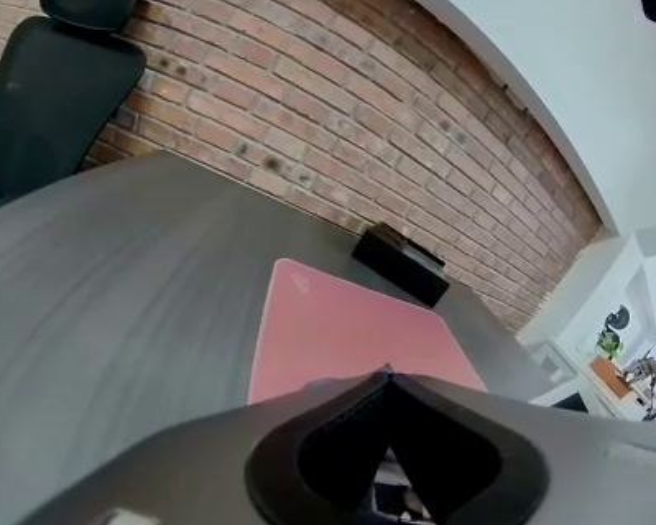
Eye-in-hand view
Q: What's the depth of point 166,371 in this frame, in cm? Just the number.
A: 20.6
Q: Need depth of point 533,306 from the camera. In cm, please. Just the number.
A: 107.2
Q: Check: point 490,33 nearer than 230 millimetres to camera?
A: No
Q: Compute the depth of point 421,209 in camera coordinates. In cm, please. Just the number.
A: 76.7
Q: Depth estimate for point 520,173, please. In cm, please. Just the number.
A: 71.0
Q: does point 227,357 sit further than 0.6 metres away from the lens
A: No
